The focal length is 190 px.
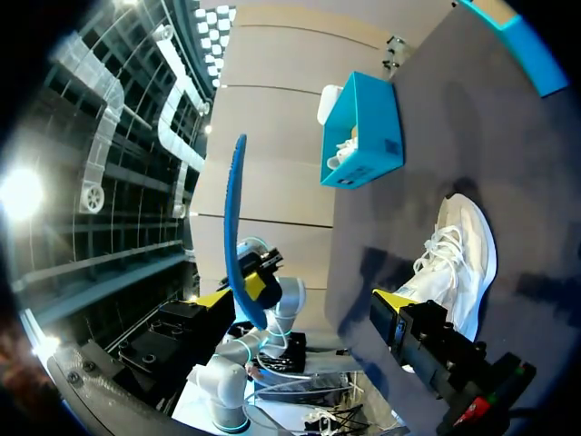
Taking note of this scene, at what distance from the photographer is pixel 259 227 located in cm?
170.5

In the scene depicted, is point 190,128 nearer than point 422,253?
No

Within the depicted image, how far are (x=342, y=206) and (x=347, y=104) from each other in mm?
465

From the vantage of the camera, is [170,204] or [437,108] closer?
[437,108]

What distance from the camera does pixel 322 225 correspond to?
1.79m

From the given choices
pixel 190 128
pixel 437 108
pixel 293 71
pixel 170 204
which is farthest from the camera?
pixel 170 204

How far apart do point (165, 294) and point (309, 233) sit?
294.36 inches

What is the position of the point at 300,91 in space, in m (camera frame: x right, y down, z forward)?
(-0.024, -1.391, 1.668)

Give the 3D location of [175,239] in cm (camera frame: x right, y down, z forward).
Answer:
(-540.8, 67.3, 679.5)

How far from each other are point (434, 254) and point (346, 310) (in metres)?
0.57

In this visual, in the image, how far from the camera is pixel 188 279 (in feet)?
22.71

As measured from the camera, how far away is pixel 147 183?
4.58 metres

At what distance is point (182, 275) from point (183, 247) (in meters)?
1.26

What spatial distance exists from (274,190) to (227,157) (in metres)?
0.63

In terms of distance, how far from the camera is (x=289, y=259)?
186.2cm

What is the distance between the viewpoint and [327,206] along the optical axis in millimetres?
1826

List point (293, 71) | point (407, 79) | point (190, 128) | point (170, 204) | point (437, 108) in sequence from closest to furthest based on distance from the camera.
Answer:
1. point (437, 108)
2. point (407, 79)
3. point (293, 71)
4. point (190, 128)
5. point (170, 204)

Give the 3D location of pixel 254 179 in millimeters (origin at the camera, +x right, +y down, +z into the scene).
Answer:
(-464, -421, 1753)

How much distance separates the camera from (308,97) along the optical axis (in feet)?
5.60

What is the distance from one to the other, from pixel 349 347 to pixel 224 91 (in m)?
2.34

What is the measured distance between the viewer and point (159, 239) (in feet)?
19.17

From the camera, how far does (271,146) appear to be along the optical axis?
1806mm

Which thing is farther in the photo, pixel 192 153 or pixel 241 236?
pixel 192 153
